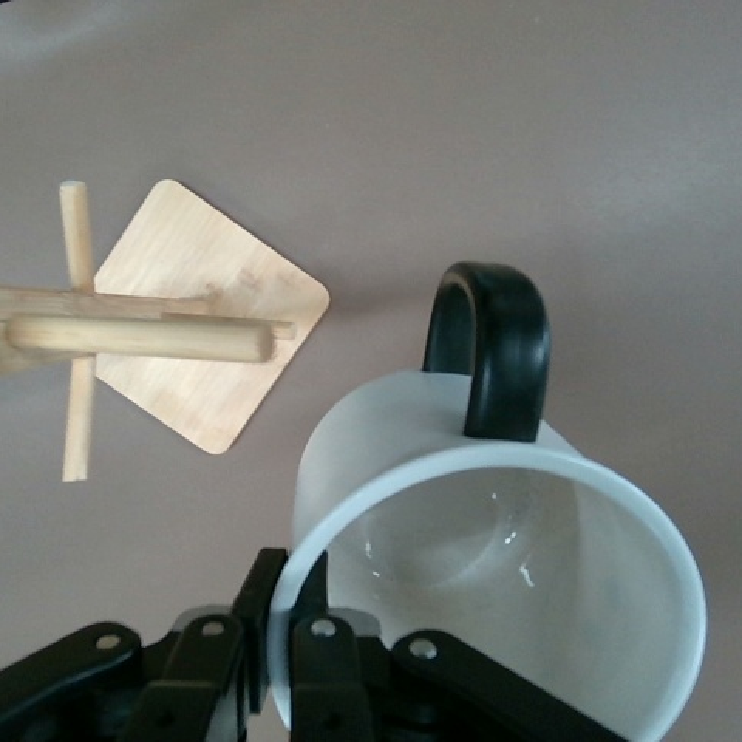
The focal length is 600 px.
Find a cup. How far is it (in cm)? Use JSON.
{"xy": [459, 518], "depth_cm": 20.3}
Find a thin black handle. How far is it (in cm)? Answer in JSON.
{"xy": [490, 331], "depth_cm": 12.3}
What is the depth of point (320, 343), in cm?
47.9
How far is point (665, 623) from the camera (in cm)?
13.9
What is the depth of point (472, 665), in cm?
10.5
